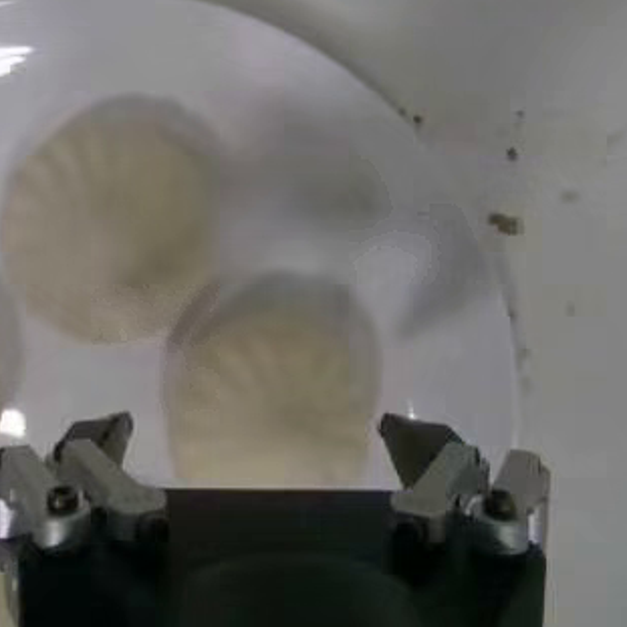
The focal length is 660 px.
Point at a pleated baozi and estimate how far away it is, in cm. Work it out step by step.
Location: (271, 382)
Endpoints: (166, 398), (371, 398)
Apparent size = 371 - 166 = 205 px
Real size ≈ 8.4 cm
Depth = focal length × real size / apparent size = 660 × 8.4 / 205 = 27.0 cm
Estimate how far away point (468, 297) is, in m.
0.265
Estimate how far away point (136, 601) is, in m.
0.129
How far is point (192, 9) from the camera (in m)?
0.241
